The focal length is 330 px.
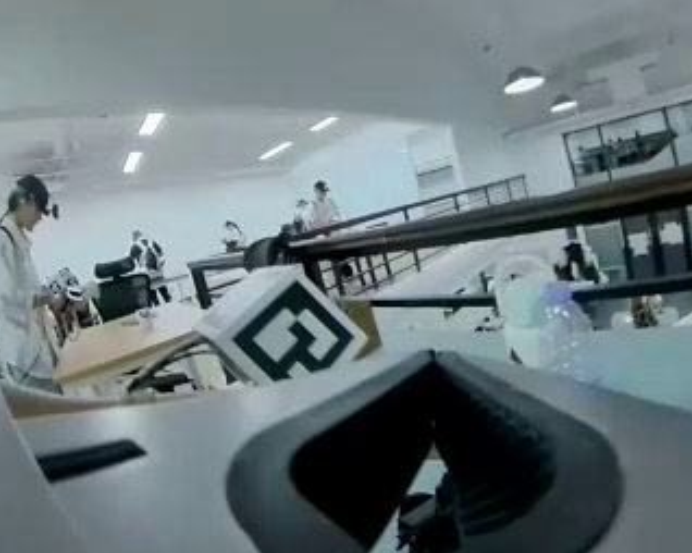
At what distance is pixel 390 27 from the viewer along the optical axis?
338.2cm

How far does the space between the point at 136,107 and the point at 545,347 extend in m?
3.005

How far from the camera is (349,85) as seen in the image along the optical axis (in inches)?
133.01

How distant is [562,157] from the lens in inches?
214.77

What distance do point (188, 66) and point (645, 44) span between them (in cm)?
678.7

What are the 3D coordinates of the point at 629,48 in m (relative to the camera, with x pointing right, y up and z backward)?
(4.766, 3.756, -3.314)

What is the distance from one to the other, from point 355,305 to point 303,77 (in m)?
3.087

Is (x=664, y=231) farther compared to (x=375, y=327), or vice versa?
(x=664, y=231)

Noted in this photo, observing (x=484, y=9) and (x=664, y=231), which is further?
(x=664, y=231)

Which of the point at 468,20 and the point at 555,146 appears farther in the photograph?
the point at 555,146

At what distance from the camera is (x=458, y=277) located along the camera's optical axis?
430.8 centimetres

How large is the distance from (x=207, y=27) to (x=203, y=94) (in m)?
0.628

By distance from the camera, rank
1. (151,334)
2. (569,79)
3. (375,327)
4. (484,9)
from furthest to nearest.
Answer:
(569,79) > (484,9) > (151,334) > (375,327)

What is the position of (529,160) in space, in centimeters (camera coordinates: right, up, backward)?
(382.2, 235.6, -583.5)

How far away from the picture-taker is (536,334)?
36.4 centimetres

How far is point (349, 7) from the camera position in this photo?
2.976 m

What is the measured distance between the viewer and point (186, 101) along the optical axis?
2.461m

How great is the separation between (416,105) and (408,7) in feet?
4.540

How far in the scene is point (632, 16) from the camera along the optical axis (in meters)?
2.706

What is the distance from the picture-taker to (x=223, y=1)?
7.790 ft

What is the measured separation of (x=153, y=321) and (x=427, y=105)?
4269mm

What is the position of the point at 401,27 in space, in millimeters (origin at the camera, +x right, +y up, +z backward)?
(568, 3200, -3433)

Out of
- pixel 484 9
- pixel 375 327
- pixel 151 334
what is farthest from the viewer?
pixel 484 9
